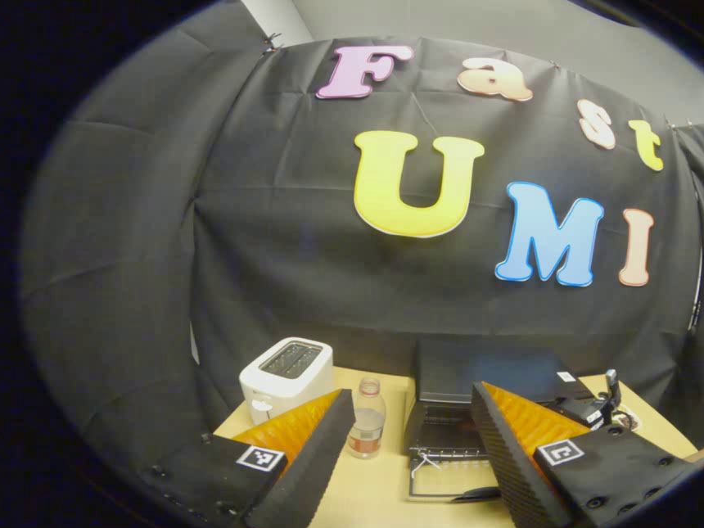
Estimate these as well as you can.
1. Find a black electric oven. Give the pixel, then the depth in inches.
(489, 372), 16.2 inches
2. The spot at (299, 287) is how far from the white toaster at (286, 374) (inches)?
Approx. 13.6 inches
3. Find the depth of the small plastic bottle. (in inches)
Approx. 13.9 inches
